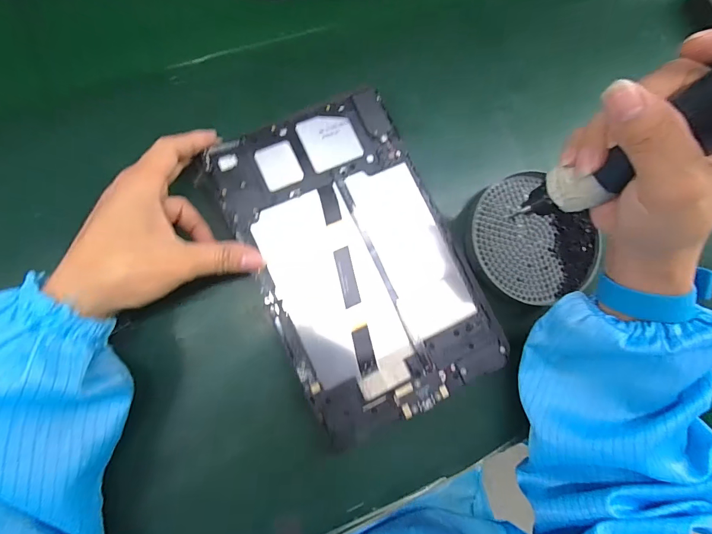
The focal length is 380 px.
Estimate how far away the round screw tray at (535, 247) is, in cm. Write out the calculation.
Edges: (535, 171), (535, 306)
Physical span ≈ 11.6 cm
Span in the image = 306 - 171 = 135 px
Depth = focal length · physical span / span in the image = 380 · 11.6 / 135 = 32.7 cm
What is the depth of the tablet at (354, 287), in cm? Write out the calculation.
Edges: (283, 121), (427, 411)
Physical span ≈ 24.3 cm
Span in the image = √((427 - 283)² + (411 - 121)²) = 324 px
Depth = focal length · physical span / span in the image = 380 · 24.3 / 324 = 28.5 cm
